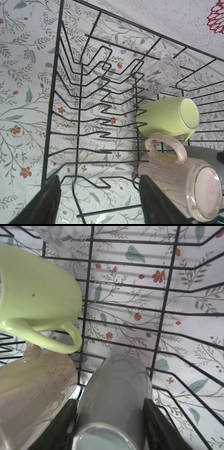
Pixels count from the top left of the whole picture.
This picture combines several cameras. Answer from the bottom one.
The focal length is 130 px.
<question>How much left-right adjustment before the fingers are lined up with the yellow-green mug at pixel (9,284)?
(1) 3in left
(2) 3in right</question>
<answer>1</answer>
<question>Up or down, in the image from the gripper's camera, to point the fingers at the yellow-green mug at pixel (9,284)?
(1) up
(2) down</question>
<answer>1</answer>
